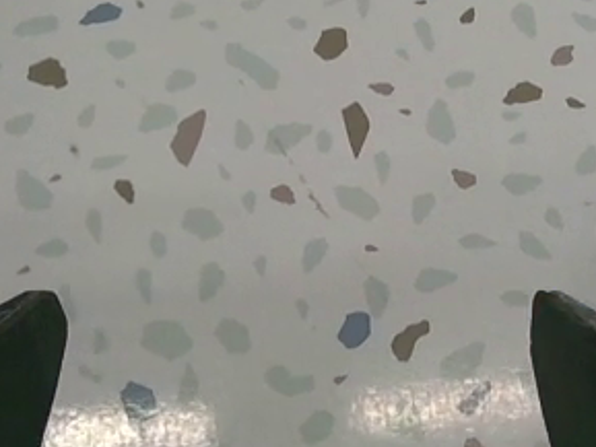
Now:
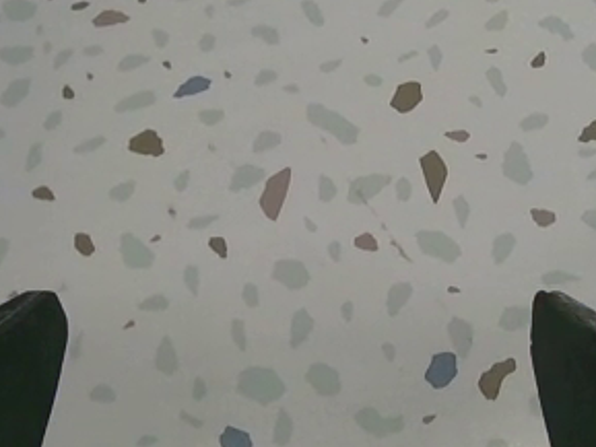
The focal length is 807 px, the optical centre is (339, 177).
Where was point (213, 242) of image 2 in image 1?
[119, 185]
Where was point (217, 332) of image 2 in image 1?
[121, 282]
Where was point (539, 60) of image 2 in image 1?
[468, 16]
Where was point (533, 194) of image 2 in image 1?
[455, 154]
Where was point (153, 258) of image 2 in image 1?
[52, 199]
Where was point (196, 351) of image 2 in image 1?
[98, 301]
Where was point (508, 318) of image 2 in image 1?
[424, 279]
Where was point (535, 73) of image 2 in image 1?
[463, 29]
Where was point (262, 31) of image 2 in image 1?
out of view
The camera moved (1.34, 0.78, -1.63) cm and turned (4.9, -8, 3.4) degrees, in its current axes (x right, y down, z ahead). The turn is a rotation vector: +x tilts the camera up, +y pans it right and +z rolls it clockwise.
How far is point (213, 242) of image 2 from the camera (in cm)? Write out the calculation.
In image 1: (119, 185)
Lens distortion: small
Corrected for the turn = (119, 185) rotated by (-4.9, 8, -3.4) degrees = (238, 263)
Shift in x = 238 - 213 = 25 px
Pixels from centre = 238 - 339 = -101 px
Depth = (focal length × move right - pixels from centre × move ahead) / shift = (807 × 1.34 - (-101) × (-1.63)) / 25 = (1081.38 - 164.63) / 25 = 916.75 / 25 = 36.7 cm
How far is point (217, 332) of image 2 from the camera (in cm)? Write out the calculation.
In image 1: (121, 282)
Lens distortion: small
Corrected for the turn = (121, 282) rotated by (-4.9, 8, -3.4) degrees = (244, 359)
Shift in x = 244 - 217 = 27 px
Pixels from centre = 244 - 339 = -95 px
Depth = (focal length × move right - pixels from centre × move ahead) / shift = (807 × 1.34 - (-95) × (-1.63)) / 27 = (1081.38 - 154.85) / 27 = 926.53 / 27 = 34.3 cm
